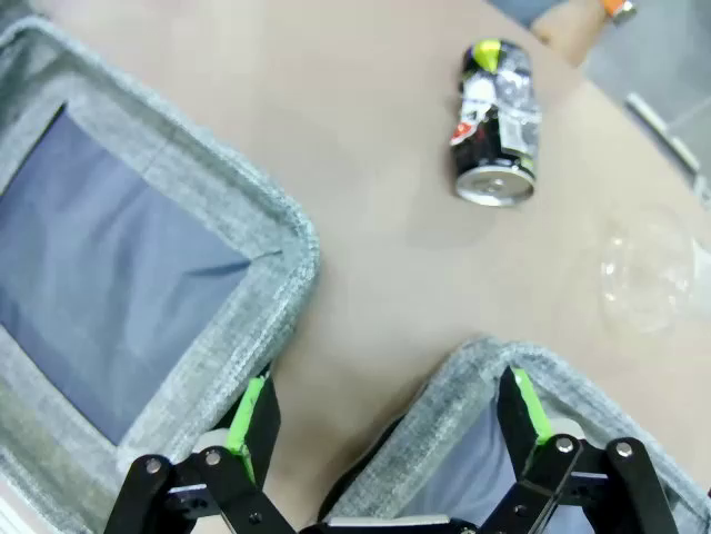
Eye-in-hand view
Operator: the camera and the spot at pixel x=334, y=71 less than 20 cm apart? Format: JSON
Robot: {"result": false}
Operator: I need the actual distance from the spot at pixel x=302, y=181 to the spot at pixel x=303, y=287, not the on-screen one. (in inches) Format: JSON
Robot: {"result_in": 4.0}
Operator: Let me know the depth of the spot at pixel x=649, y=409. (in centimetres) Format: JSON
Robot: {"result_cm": 26.2}
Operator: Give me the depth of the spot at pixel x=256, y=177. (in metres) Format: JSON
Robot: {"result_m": 0.174}
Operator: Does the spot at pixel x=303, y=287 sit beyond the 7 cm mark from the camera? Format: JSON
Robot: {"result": true}
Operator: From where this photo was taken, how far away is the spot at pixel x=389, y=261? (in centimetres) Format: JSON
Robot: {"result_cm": 25.2}
